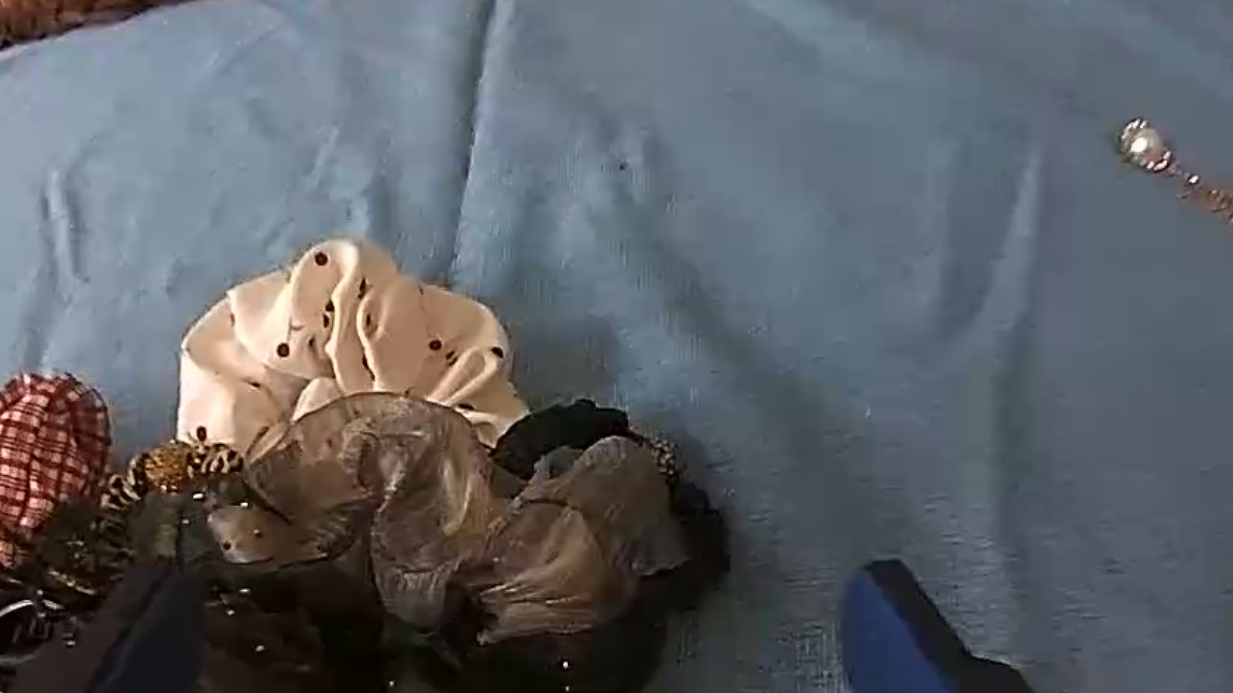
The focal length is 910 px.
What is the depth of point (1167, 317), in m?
0.215
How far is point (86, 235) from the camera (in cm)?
32.2
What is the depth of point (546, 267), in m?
0.271
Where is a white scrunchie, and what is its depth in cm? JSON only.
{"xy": [334, 326], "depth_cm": 21.8}
